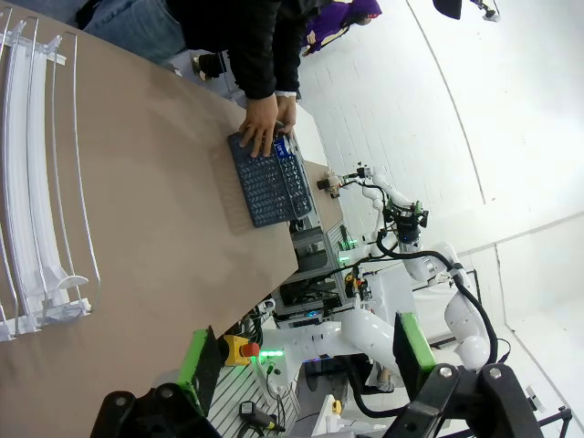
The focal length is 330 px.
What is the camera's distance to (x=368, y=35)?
414.9 cm

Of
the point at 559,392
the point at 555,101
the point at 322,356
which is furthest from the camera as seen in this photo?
the point at 555,101

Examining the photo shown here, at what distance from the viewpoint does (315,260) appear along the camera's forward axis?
9.276 feet

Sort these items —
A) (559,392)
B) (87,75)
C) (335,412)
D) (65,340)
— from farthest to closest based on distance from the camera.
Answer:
(559,392) → (335,412) → (87,75) → (65,340)

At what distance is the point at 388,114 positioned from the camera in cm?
424.9

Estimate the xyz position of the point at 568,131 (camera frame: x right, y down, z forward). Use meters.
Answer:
(3.825, -1.482, 3.399)

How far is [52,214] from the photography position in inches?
12.89

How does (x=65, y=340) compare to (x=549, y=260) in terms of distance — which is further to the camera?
(x=549, y=260)

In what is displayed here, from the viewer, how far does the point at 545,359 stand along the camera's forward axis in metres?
2.916

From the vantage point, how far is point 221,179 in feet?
2.608

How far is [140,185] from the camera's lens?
50.8 centimetres

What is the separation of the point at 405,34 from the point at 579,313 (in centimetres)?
470.0

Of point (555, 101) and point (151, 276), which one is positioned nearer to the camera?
point (151, 276)

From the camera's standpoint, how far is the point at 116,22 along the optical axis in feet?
1.780

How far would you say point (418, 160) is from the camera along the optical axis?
13.846ft

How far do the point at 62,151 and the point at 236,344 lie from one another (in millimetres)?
625

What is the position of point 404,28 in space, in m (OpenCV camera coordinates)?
(1.540, -3.015, 3.971)

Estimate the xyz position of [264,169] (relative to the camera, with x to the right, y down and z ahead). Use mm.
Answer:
(-91, -177, 854)

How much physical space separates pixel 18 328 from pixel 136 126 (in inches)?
15.76

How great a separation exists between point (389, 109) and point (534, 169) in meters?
2.233

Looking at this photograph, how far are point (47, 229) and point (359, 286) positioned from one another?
109.10 inches

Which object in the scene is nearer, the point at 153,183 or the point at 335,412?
the point at 153,183

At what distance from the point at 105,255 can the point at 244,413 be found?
2.051 feet
